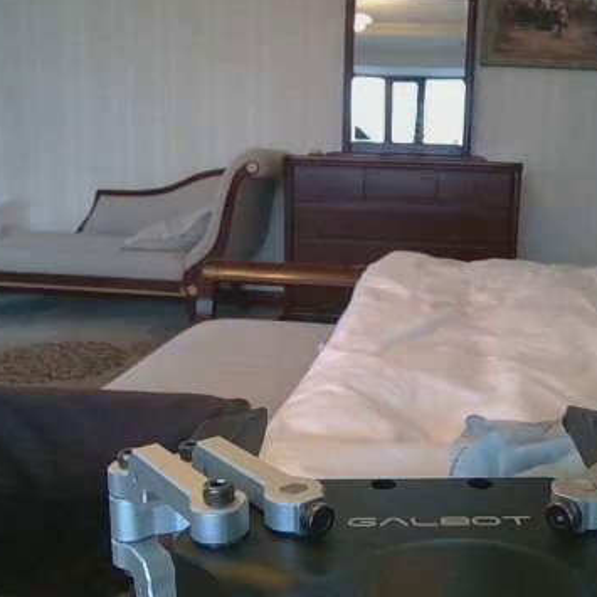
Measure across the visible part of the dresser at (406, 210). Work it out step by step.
Actual size ≈ 113.6 cm
Opposite edges: (285, 207), (517, 214)
Size in the image = √((517 - 285)² + (214 - 207)²) = 232 px
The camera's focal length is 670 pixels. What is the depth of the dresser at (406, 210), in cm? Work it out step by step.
Distance = focal length · actual size / size in the image = 670 · 113.6 / 232 = 328.1 cm
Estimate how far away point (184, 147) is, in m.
3.759
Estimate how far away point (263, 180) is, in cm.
323.3
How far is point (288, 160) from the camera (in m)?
3.261
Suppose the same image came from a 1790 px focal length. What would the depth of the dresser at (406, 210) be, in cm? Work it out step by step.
Distance = focal length · actual size / size in the image = 1790 · 113.6 / 232 = 876.5 cm
